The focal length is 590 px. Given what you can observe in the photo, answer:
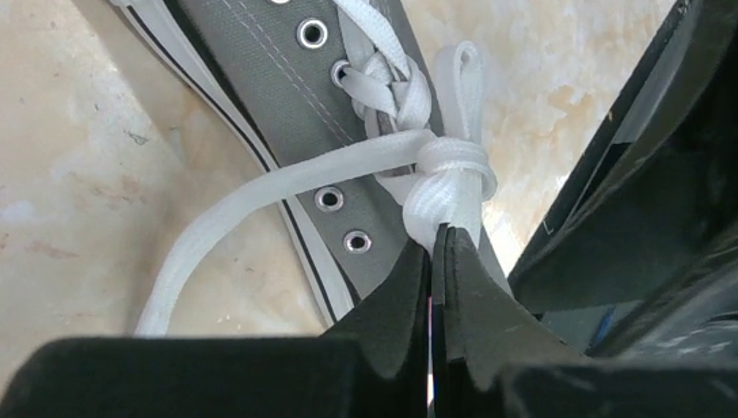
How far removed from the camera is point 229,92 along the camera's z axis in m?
0.18

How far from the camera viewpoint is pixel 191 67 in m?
0.18

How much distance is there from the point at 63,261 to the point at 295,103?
7.9 centimetres

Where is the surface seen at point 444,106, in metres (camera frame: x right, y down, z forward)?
(0.021, -0.028, 0.159)

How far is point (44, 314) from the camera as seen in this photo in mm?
176

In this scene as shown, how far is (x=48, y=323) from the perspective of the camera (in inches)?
6.97

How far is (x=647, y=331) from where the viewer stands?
132mm

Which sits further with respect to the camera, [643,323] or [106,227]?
[106,227]

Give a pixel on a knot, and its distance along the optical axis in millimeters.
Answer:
(449, 167), 156 millimeters

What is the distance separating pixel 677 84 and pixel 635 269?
0.06m

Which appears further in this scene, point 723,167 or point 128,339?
point 723,167

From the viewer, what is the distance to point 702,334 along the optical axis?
0.13 meters

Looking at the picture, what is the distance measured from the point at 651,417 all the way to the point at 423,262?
89 mm

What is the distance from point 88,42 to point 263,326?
110 mm

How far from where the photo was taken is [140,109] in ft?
0.61

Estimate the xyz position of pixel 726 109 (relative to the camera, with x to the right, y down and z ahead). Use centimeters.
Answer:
(10.8, -3.0, 16.3)

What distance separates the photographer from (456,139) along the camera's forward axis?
0.520ft

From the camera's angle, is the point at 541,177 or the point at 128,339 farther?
the point at 541,177
